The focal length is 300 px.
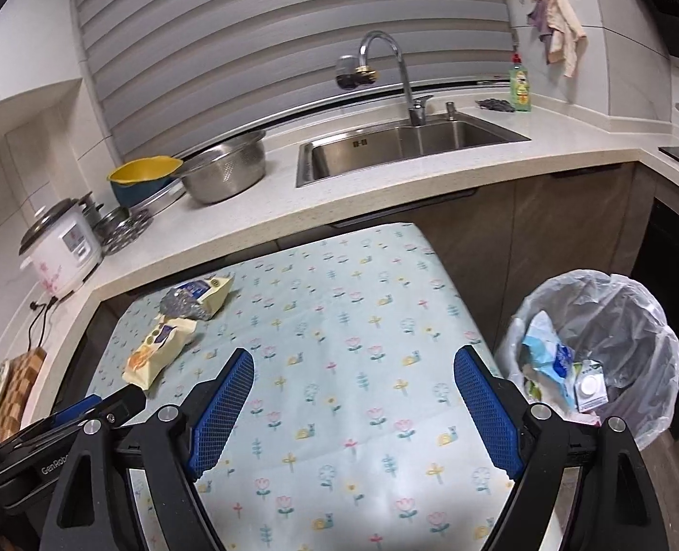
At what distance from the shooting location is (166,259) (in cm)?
53.2

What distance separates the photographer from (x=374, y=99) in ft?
3.057

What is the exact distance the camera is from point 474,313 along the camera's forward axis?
29.62 inches

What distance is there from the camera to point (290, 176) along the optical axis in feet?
2.228

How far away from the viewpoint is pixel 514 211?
563 mm

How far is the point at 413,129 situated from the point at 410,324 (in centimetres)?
76.2

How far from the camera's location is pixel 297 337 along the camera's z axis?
374mm

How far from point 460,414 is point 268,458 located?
193 mm

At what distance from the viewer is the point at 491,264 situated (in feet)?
2.140

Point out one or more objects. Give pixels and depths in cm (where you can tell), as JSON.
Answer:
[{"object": "clear liner", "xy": [597, 355]}, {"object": "wooden board", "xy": [17, 384]}, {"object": "pale counter", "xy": [400, 178], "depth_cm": 51.1}, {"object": "sink", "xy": [400, 144], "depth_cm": 91.3}]

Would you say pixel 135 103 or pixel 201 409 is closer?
pixel 201 409

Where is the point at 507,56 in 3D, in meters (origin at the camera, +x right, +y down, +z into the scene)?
(0.666, -0.894, 0.816)

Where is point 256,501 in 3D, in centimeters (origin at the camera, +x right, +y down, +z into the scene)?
(-8.3, 21.6, 21.7)

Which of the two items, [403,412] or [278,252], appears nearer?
[403,412]

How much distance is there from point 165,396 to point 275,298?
22.8cm

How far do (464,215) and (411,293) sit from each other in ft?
0.927

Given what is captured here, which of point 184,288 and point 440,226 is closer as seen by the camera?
point 184,288

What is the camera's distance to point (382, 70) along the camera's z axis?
87.3 cm
